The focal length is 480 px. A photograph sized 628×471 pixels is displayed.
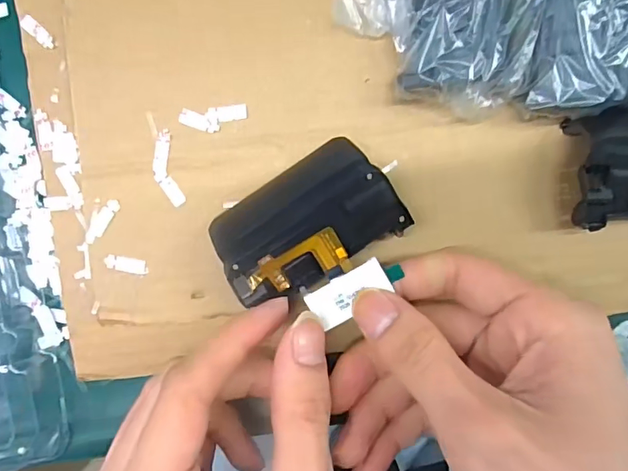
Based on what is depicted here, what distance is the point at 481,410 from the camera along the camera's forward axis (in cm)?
14.0

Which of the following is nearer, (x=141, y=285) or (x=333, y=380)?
(x=333, y=380)

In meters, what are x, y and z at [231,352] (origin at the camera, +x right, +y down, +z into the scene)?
(-0.028, 0.040, 0.163)

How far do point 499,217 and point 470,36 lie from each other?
7.3 cm

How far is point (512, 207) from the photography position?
0.20m

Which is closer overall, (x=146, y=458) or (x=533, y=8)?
(x=146, y=458)

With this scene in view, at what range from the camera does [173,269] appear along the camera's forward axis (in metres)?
0.20

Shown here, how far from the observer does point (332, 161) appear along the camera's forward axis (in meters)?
0.19

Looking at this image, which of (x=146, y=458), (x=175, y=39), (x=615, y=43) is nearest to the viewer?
(x=146, y=458)

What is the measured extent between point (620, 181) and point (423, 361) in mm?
105

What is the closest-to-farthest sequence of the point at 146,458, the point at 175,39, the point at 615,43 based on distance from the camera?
the point at 146,458 < the point at 615,43 < the point at 175,39

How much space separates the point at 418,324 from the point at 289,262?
0.05 meters

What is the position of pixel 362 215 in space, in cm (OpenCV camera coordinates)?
(1.8, -0.8, 18.3)

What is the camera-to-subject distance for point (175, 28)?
0.656 ft

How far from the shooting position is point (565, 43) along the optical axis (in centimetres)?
18.3

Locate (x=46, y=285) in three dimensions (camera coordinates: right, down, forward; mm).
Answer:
(-119, 22, 209)

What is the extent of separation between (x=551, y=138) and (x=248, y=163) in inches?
5.07

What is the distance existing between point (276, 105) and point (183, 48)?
0.151 feet

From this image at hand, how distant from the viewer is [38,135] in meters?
0.20

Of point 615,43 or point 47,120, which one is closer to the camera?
point 615,43

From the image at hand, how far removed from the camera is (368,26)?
7.73 inches

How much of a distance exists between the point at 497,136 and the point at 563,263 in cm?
6.1

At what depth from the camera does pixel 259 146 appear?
0.659 ft
